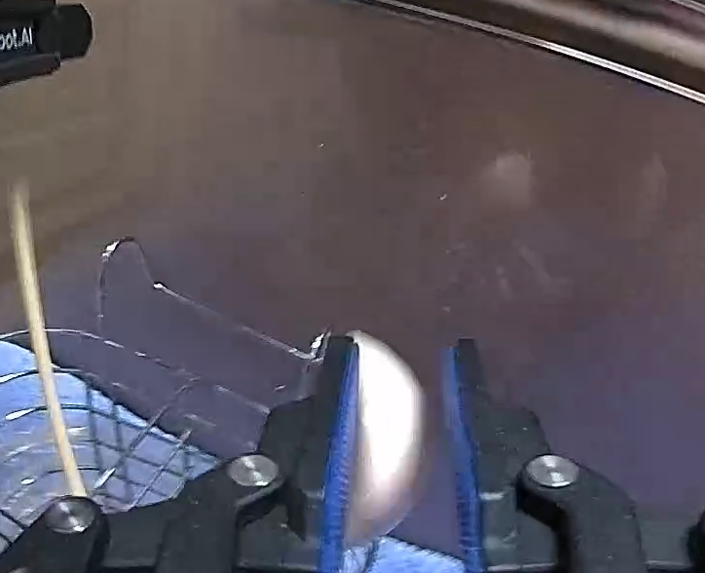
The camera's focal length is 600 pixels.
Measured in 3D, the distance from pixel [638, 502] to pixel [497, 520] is 221 mm.
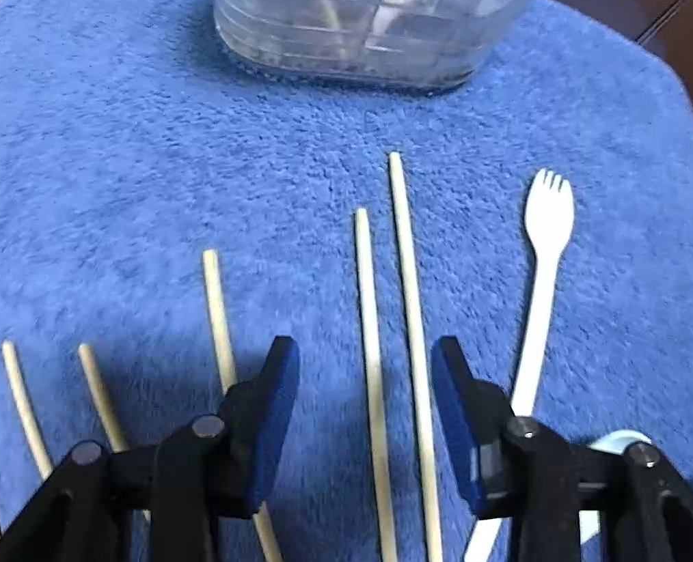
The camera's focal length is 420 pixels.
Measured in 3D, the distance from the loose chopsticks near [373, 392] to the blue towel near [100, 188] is 139 mm.
